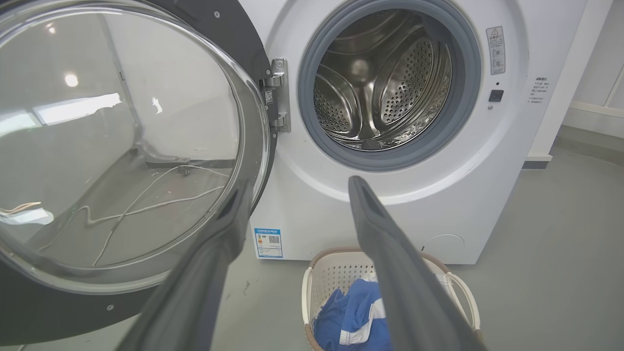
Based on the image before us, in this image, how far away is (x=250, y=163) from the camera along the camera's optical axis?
1.234 ft

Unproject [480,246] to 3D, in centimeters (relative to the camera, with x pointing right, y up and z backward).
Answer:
(44.0, -18.5, -62.8)

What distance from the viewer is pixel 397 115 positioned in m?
0.85

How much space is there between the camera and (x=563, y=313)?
55.8 cm

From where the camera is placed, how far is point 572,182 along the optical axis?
103.1cm

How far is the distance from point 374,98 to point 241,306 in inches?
29.44

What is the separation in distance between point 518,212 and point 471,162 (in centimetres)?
58.9

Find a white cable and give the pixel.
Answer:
(160, 204)

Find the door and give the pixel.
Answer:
(120, 145)

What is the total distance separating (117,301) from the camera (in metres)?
0.30

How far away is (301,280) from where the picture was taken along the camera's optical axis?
66.3 centimetres

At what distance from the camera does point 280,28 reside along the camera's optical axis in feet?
1.36

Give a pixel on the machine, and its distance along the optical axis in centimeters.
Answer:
(441, 205), 56.1 centimeters

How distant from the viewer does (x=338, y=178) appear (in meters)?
0.56

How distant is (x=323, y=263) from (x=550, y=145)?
1261mm

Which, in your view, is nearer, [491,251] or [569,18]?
[569,18]

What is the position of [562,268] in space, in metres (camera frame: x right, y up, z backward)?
(0.719, -0.270, -0.665)

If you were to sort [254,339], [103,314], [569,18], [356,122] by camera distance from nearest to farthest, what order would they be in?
1. [103,314]
2. [569,18]
3. [254,339]
4. [356,122]

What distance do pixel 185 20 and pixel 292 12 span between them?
200 mm

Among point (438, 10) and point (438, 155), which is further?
point (438, 155)
